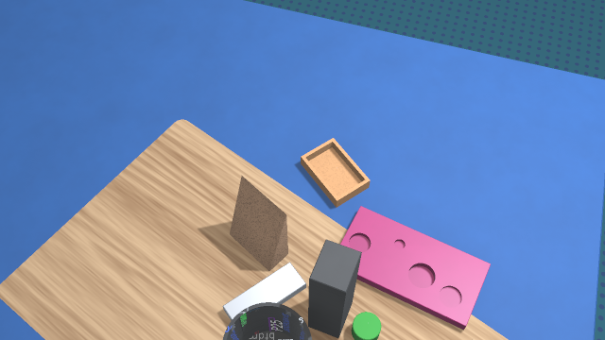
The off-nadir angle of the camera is 31°.
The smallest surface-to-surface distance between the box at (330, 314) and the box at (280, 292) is 2 cm.
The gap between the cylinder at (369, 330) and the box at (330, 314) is 1 cm.
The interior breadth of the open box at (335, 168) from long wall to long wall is 4 cm.
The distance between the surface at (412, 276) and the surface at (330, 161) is 18 cm.
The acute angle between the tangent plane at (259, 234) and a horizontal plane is 73°.
